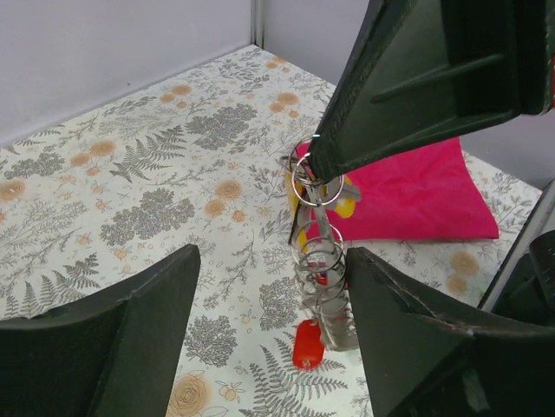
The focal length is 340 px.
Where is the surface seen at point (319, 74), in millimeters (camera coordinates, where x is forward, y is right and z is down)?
(812, 96, -335)

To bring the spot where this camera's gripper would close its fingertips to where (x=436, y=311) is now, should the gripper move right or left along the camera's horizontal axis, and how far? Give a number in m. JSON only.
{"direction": "right", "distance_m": 0.041}

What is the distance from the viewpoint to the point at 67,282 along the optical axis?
0.41m

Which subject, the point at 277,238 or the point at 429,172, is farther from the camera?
the point at 429,172

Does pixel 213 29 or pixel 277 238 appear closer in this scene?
pixel 277 238

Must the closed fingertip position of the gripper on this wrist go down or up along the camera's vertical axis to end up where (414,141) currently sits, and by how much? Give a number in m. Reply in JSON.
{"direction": "up", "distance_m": 0.047}

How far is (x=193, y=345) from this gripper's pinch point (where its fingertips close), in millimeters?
274

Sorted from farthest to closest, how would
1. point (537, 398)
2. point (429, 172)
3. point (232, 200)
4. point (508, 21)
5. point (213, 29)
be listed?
1. point (213, 29)
2. point (429, 172)
3. point (232, 200)
4. point (508, 21)
5. point (537, 398)

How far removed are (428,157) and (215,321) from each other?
0.44 m

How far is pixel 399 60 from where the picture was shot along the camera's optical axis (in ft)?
0.41

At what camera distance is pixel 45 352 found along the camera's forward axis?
0.167 ft

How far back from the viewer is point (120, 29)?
62.1 centimetres

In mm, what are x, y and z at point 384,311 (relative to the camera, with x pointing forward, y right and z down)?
(99, 31, 29)

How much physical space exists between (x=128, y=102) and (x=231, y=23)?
1.086 feet

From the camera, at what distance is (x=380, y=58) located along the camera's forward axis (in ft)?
0.41

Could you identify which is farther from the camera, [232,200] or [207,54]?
[207,54]

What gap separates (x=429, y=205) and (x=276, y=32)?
595 mm

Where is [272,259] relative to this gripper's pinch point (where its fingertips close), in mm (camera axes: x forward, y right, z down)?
(301, -5, 43)

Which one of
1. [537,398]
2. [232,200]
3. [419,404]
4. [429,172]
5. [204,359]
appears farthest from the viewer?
[429,172]

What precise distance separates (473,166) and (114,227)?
1.961 ft

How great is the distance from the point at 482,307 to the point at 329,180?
15.44 inches

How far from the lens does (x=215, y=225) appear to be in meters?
0.48

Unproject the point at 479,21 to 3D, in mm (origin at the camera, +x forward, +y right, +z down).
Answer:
(121, 73, -70)

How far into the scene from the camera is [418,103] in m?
0.13

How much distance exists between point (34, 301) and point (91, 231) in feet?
0.35

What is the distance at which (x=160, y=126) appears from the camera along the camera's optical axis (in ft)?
2.02

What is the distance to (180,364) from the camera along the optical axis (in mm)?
360
